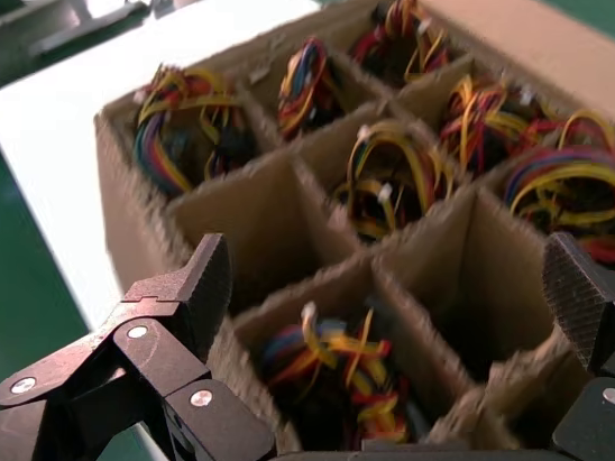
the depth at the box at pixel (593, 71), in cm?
Maybe 31.4 centimetres.
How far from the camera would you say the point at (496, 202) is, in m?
I'd say 0.268 metres.
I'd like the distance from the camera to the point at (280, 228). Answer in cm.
Close to 34.4 centimetres.
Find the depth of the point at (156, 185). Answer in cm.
30.7 centimetres from the camera.
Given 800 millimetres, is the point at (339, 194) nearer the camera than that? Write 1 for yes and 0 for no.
1
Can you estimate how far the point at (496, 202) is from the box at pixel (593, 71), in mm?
It's about 136 millimetres.
